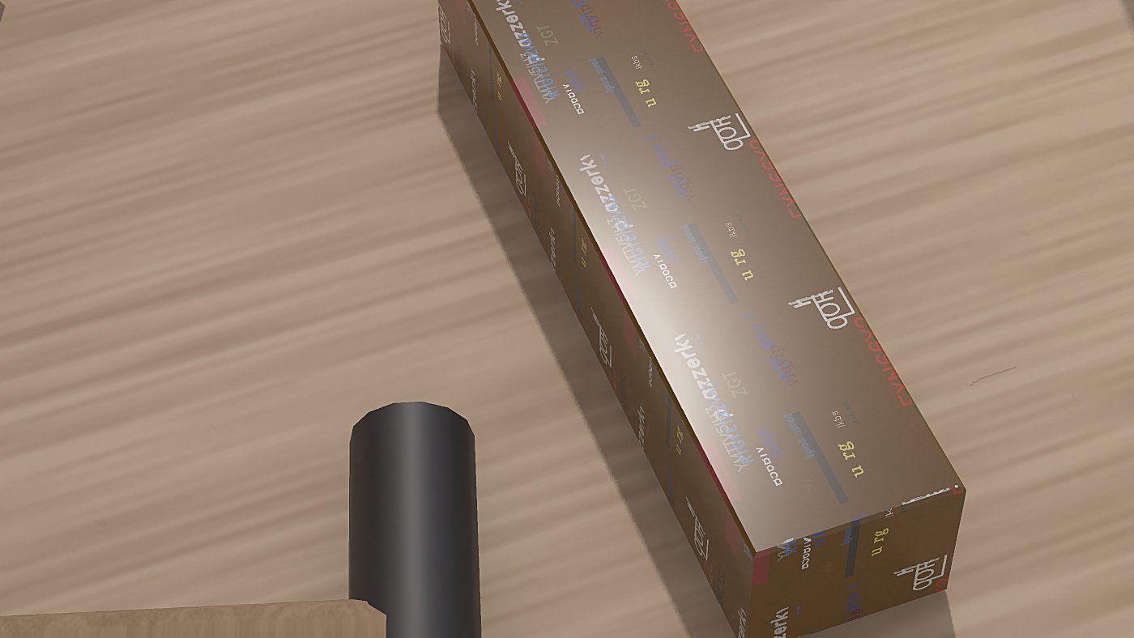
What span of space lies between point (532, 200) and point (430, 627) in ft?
0.427

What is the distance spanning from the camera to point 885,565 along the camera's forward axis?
49.8cm

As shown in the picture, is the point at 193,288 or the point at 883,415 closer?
the point at 883,415

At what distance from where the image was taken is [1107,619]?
1.676ft

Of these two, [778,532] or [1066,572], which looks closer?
[778,532]

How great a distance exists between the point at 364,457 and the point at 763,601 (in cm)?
8.9

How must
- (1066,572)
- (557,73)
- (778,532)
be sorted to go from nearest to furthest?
1. (778,532)
2. (1066,572)
3. (557,73)

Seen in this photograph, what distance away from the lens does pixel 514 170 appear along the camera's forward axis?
583 mm

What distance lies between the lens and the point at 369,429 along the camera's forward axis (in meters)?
0.515

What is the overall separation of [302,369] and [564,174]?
0.075 m

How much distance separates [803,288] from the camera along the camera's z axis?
52.1 cm

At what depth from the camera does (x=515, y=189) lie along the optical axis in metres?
0.588

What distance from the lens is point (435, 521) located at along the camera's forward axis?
49.7 centimetres

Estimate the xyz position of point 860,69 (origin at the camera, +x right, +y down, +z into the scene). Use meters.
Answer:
(0.074, -0.063, 0.616)

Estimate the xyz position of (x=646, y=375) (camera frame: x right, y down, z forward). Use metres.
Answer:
(0.017, 0.012, 0.517)

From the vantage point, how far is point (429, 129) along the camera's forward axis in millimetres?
604

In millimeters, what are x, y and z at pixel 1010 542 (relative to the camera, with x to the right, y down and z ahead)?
(95, 48, 524)

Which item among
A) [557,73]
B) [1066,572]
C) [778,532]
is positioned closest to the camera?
[778,532]

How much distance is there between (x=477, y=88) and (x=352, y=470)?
0.404 feet

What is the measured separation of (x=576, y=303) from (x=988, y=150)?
4.48 inches

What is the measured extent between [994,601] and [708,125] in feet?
0.409

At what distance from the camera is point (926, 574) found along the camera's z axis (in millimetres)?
507

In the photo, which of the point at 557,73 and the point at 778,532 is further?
the point at 557,73
